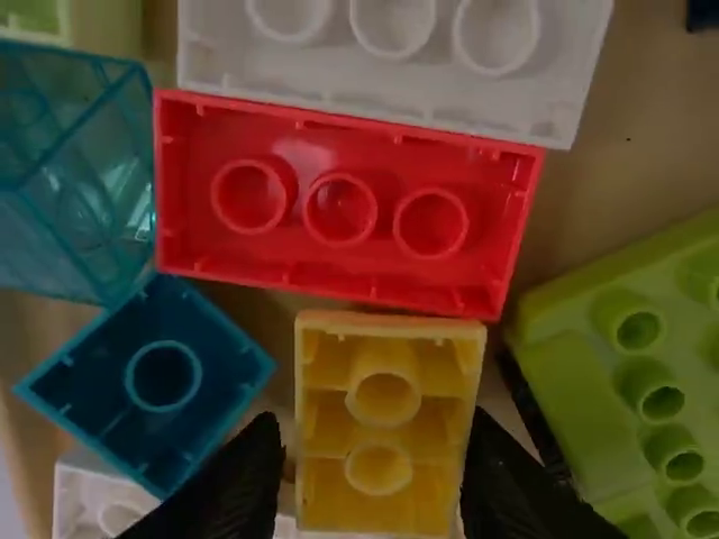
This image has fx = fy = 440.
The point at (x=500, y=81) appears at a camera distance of 0.07 meters.
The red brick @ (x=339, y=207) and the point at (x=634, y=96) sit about 0.06 meters from each other.
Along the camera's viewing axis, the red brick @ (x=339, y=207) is 0.08 meters out.
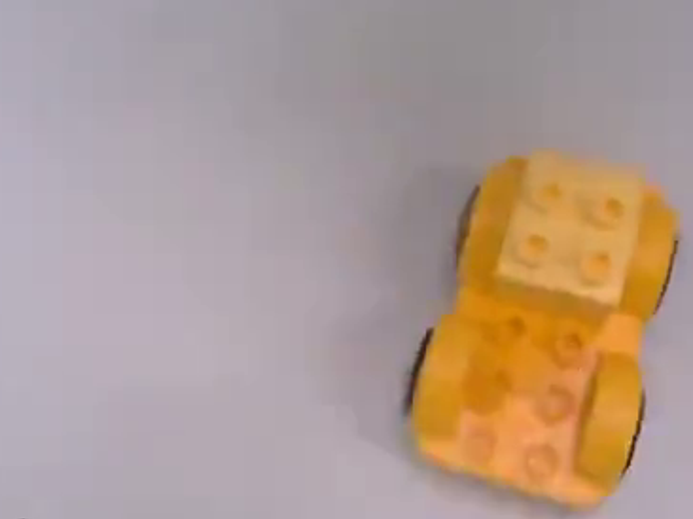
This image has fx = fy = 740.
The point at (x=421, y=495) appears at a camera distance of 0.20 meters.
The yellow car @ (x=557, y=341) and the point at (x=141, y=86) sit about 0.18 meters from each other.
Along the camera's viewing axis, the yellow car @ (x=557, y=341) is 0.19 meters out.
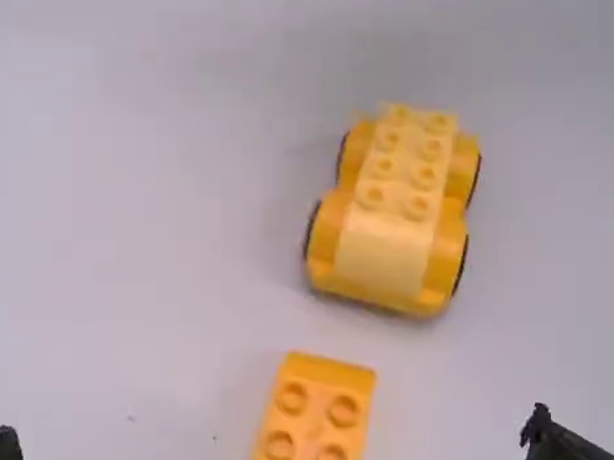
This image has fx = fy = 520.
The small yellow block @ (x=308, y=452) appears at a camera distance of 0.15 meters.
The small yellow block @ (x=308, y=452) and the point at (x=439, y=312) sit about 0.08 meters from each other.
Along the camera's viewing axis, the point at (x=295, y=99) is 0.29 meters out.
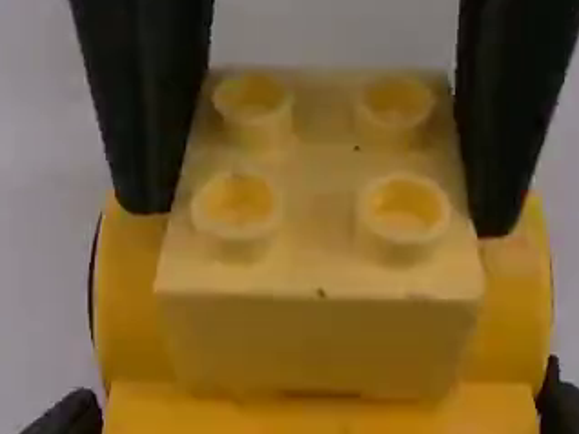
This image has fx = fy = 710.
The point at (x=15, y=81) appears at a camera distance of 0.15 meters.
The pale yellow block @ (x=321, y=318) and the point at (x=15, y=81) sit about 0.11 meters from each other.
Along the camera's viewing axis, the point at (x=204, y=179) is 0.08 meters out.
